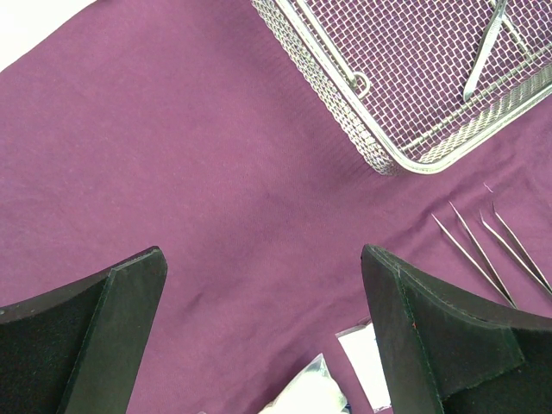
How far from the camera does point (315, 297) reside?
0.27 m

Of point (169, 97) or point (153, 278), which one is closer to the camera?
point (153, 278)

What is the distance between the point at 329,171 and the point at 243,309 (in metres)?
0.13

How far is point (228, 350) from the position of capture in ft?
0.88

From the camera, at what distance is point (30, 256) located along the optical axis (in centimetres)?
26.5

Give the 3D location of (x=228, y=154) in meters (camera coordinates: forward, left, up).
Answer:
(0.269, 0.040, 0.045)

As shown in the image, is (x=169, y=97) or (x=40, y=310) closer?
(x=40, y=310)

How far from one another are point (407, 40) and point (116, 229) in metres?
0.28

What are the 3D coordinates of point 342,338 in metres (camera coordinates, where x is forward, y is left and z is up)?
(0.272, -0.051, -0.102)

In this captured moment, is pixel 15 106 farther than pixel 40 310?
Yes

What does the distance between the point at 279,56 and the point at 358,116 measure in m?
0.10

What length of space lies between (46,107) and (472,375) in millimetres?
319

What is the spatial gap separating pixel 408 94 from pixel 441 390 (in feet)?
0.81

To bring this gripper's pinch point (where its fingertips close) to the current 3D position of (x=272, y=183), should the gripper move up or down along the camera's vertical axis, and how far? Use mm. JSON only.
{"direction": "up", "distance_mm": 41}

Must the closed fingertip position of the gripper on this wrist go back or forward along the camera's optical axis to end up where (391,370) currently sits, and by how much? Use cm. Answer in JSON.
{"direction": "back", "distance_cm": 3.5}

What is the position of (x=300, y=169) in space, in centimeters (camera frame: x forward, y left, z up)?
(27.0, -1.7, 3.4)

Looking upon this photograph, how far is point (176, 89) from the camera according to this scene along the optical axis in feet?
0.88

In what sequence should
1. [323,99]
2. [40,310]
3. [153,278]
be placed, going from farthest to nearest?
[323,99]
[153,278]
[40,310]

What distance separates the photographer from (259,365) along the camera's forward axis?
0.27 m

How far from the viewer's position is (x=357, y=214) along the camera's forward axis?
0.27 metres

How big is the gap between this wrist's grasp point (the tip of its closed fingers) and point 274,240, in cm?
12.1

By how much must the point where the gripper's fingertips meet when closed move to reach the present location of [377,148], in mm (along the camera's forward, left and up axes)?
(73, -72, 60)

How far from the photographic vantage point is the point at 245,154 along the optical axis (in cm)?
26.9

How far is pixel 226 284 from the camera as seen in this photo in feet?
0.88

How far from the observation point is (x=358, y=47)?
10.71 inches

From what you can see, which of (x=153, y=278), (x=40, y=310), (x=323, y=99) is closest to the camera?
(x=40, y=310)

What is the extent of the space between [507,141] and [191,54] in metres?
0.27
